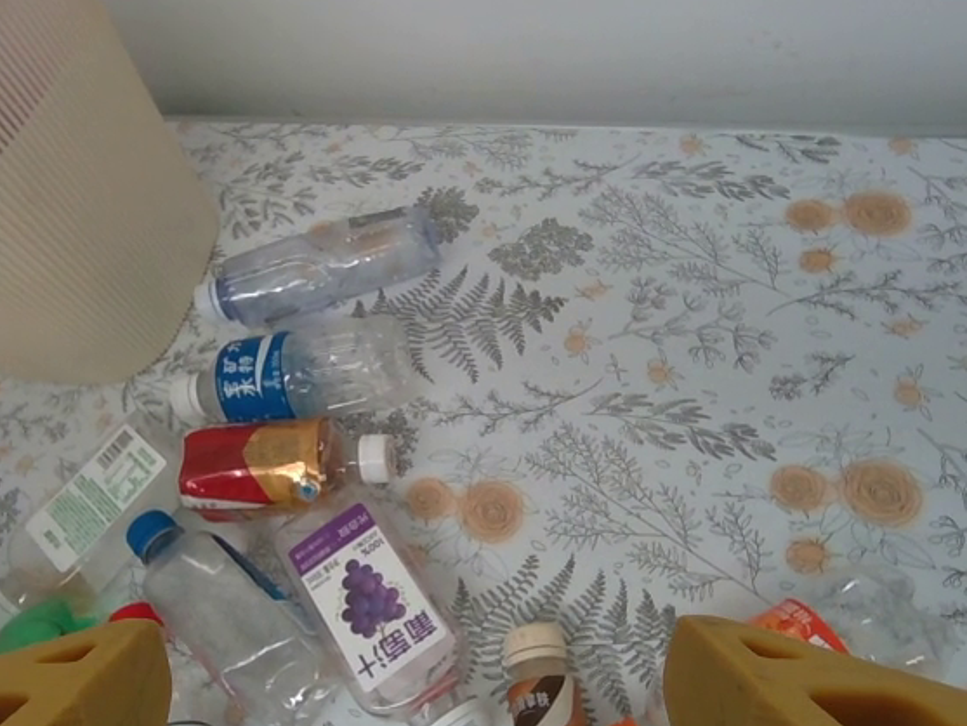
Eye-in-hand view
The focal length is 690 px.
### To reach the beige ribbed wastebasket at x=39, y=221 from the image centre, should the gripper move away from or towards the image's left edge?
Towards

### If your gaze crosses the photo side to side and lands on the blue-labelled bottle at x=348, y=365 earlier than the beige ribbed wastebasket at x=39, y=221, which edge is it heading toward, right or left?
Left

